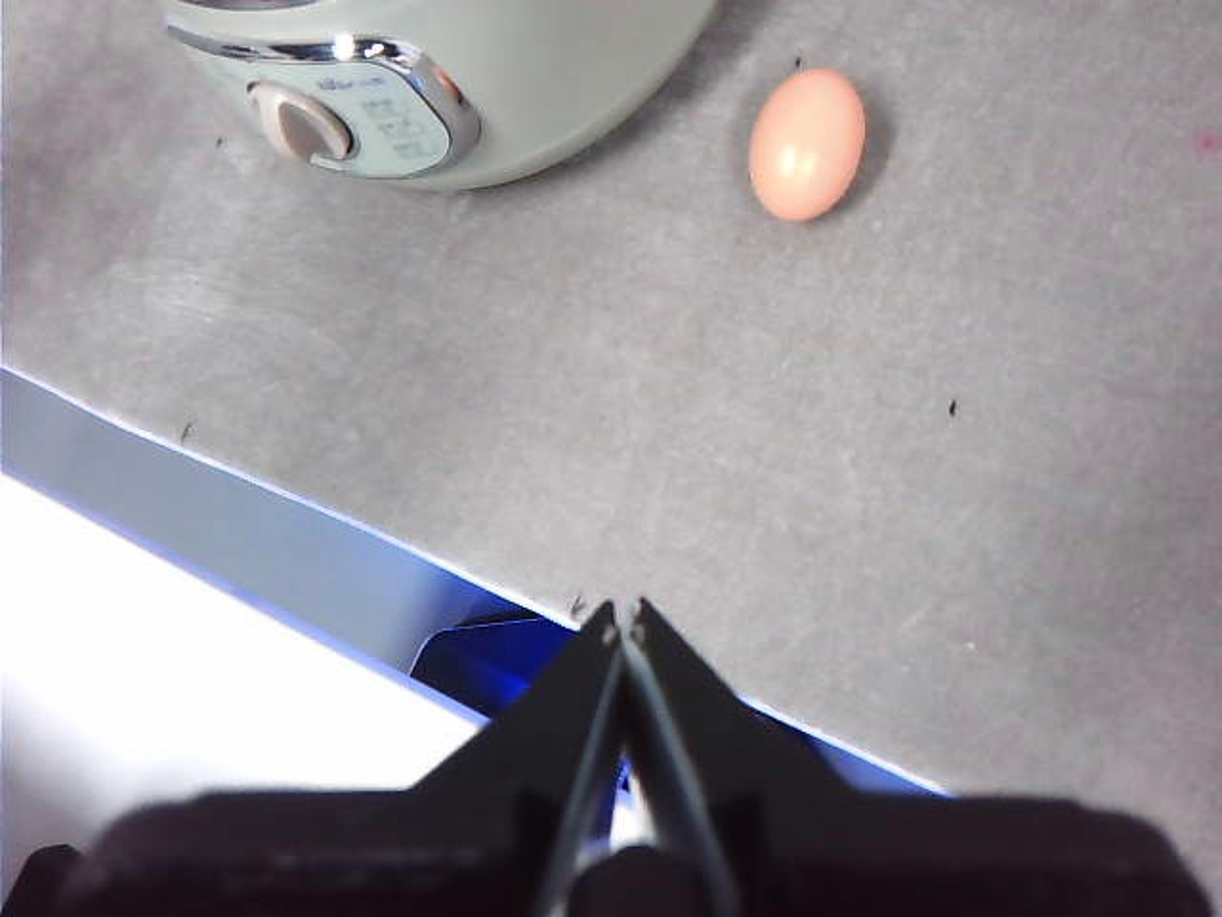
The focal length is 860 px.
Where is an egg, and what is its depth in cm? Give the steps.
Location: (806, 144)
Edges: (794, 221), (819, 66)
Size in the image = sqrt((819 - 794)^2 + (221 - 66)^2) = 157 px
Real size: about 5.8 cm
Distance = focal length * real size / size in the image = 860 * 5.8 / 157 = 31.8 cm
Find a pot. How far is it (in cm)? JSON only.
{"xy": [461, 86], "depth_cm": 31.1}
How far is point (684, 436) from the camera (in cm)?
34.8
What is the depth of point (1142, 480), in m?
0.297
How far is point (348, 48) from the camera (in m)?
0.289
